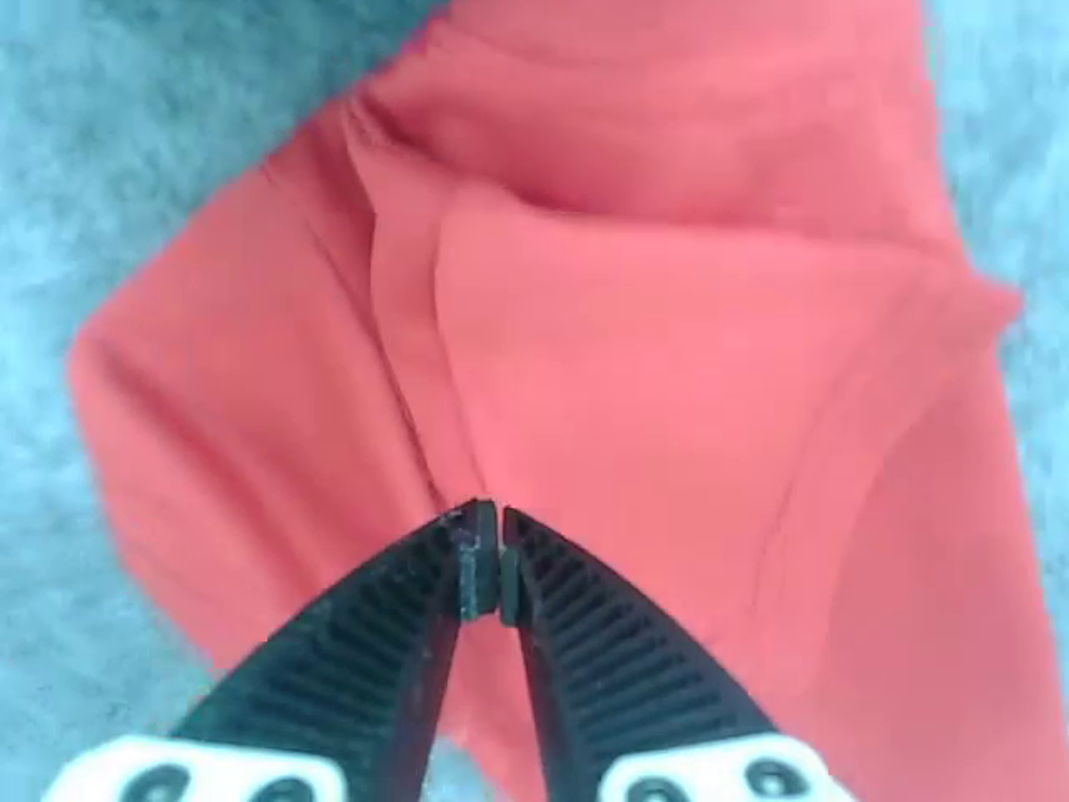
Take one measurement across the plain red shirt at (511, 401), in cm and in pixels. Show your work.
Physical size ≈ 20.4 cm
Endpoints: (77, 401), (1001, 401)
Size in pixels = 1001 − 77 = 924 px
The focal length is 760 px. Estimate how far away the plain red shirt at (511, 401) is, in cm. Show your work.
Depth = focal length × physical size ÷ size in pixels = 760 × 20.4 ÷ 924 = 16.8 cm
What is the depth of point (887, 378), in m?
0.173
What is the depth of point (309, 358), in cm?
16.4
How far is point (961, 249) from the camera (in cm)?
16.2
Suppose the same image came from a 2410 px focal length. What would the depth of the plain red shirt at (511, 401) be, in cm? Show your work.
Depth = focal length × physical size ÷ size in pixels = 2410 × 20.4 ÷ 924 = 53.2 cm
